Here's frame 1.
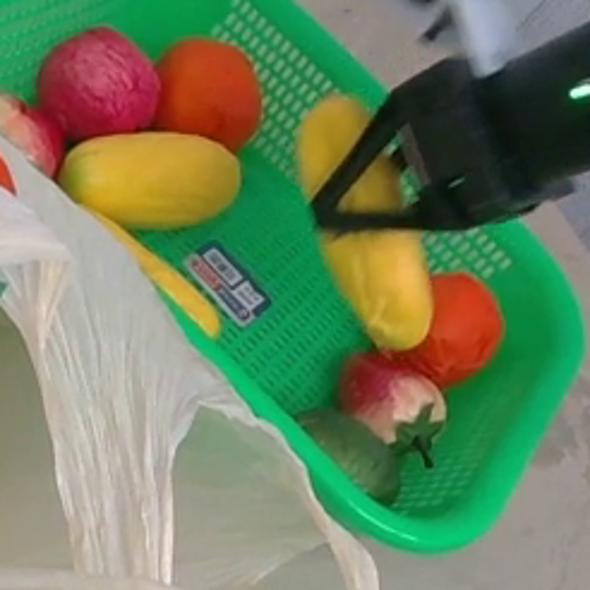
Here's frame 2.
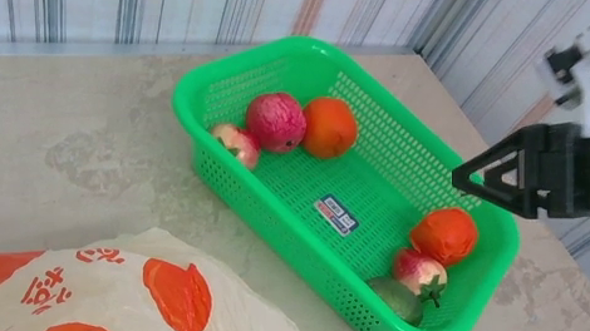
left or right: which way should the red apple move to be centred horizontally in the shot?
left
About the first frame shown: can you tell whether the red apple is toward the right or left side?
left
